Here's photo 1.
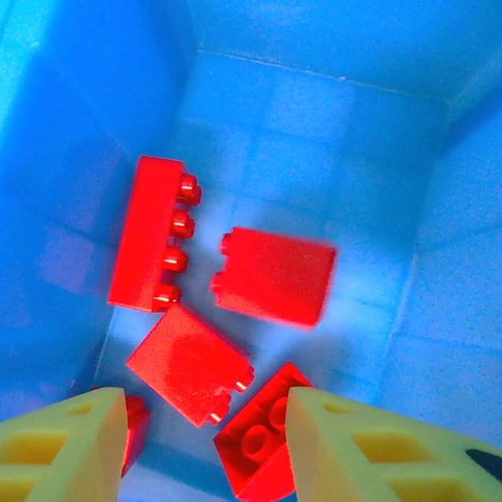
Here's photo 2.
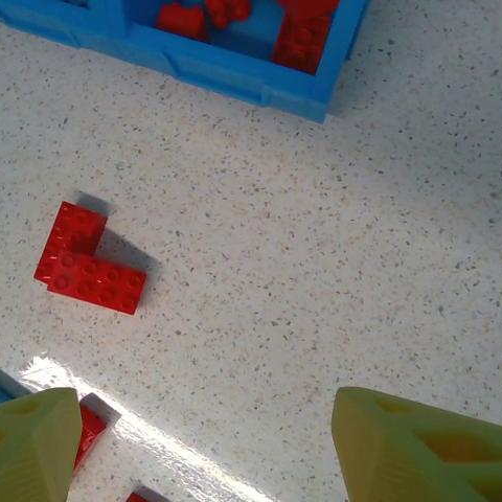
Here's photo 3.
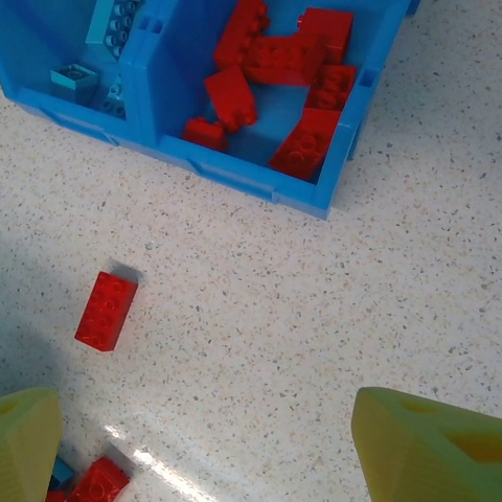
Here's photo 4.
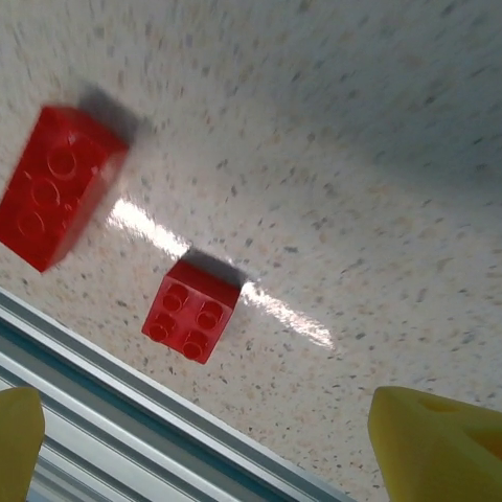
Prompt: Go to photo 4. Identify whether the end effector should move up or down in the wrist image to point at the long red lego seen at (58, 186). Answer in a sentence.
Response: The gripper should go up.

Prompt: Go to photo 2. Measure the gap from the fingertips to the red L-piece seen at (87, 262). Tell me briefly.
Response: 8.3 in in a straight line.

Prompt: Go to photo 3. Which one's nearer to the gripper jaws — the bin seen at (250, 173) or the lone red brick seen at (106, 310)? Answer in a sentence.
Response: The bin sits closer.

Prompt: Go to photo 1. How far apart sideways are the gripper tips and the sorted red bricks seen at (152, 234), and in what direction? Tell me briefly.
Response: Best guess: 0.8 in left.

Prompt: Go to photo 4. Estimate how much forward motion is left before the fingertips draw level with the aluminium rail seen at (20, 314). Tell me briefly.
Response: 4.6 in in the pointing direction.

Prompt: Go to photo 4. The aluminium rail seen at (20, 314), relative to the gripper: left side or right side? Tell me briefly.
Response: left

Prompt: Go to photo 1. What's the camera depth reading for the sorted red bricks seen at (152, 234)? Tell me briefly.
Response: Around 6.6 in.

